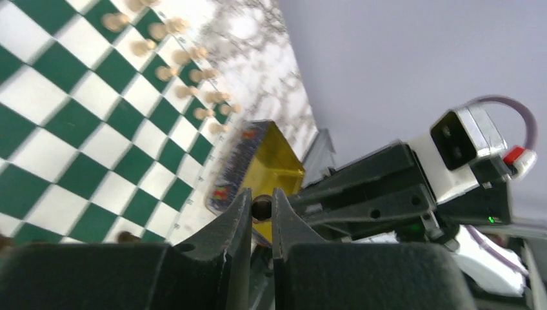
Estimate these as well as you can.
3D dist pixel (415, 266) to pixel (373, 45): 25.4 inches
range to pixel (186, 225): 15.4 inches
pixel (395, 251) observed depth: 1.3 inches
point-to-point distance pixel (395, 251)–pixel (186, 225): 15.4 inches
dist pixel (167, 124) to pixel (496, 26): 22.6 inches
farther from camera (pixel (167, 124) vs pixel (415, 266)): pixel (167, 124)
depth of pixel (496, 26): 19.1 inches
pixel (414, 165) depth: 9.1 inches
